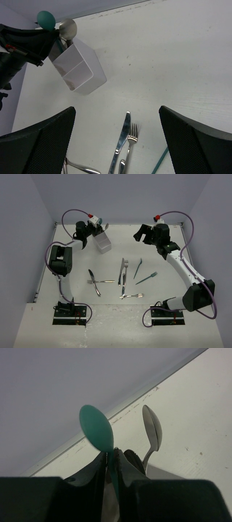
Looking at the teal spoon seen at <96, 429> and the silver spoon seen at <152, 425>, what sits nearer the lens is the teal spoon.
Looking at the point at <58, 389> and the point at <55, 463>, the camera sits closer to the point at <58, 389>.
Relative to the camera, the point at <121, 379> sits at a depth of 36.5 cm.
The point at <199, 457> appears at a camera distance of 27.9 cm.
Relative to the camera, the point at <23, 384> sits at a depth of 23.4 cm.
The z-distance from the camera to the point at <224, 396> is 34.8 cm.
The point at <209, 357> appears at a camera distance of 43.9 cm.
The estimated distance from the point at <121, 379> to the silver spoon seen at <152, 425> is 26.5 cm.
